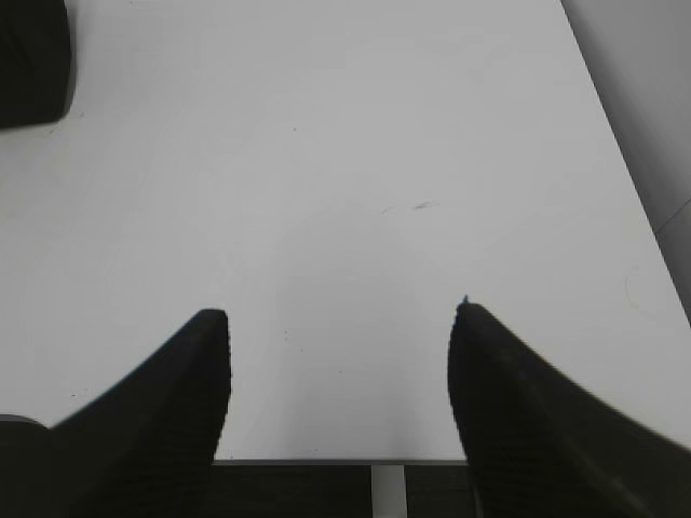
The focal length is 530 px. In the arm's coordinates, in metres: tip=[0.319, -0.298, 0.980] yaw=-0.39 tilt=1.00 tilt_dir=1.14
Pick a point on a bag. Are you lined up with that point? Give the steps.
Bag: pixel (32, 59)
Going straight down, the gripper lands at: (316, 475)
Error right in the image ≈ -0.180 m
Error up in the image ≈ 0.233 m
Image right, in the arm's axes = (cos(yaw), sin(yaw)) = (cos(-0.39), sin(-0.39)) = (0.925, -0.380)
Image up, in the arm's axes = (-sin(yaw), cos(yaw)) = (0.380, 0.925)
Move = error right * image right + error up * image up = -0.180 * (0.925, -0.380) + 0.233 * (0.380, 0.925) = (-0.078, 0.284) m
Goal = tip + move = (0.319, -0.298) + (-0.078, 0.284) = (0.241, -0.014) m
Length of the move = sqrt((-0.078)^2 + 0.284^2) = 0.295 m
Lined up (within 0.02 m)? 0.295 >= 0.02, so no
